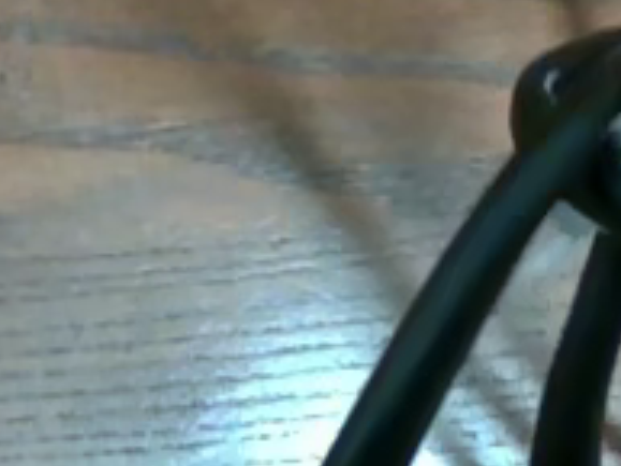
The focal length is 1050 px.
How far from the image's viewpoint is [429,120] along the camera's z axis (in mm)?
165

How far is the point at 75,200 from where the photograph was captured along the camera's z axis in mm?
168

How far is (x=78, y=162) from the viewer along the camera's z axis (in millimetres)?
166

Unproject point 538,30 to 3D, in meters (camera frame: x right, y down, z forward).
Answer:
(0.036, -0.032, 0.162)

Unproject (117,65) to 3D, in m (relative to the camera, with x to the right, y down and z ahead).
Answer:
(-0.027, -0.025, 0.162)

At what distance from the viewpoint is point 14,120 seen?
0.16 metres

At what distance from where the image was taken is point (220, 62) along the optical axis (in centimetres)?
16.2

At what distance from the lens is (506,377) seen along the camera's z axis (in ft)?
0.58

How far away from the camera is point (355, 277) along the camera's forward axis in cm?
17.2

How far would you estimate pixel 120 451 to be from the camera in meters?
0.18

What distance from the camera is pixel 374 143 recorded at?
0.546 feet
